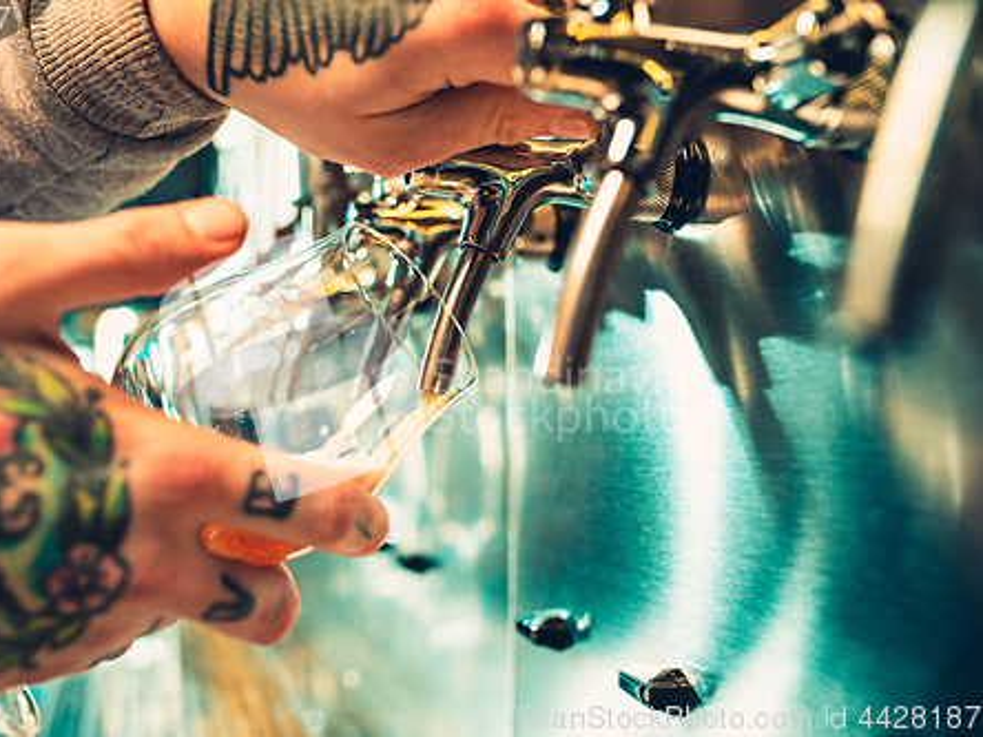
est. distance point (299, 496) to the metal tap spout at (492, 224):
11.6 cm.
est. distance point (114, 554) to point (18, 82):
24.0 cm.
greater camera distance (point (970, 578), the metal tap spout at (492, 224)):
The metal tap spout at (492, 224).
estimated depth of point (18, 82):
35.9 cm.
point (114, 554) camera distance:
20.2 cm.
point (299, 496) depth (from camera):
21.2 cm.
